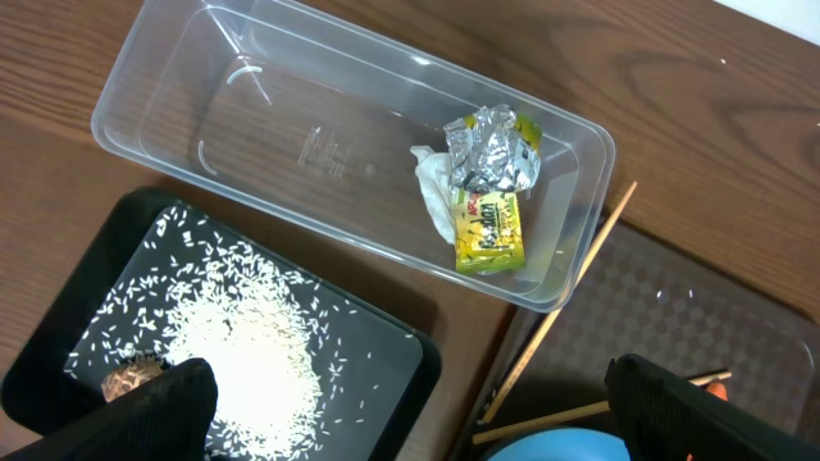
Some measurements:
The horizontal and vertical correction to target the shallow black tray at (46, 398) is 27.7 cm to the left and 17.9 cm down.
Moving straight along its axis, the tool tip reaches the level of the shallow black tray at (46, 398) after 15.3 cm.
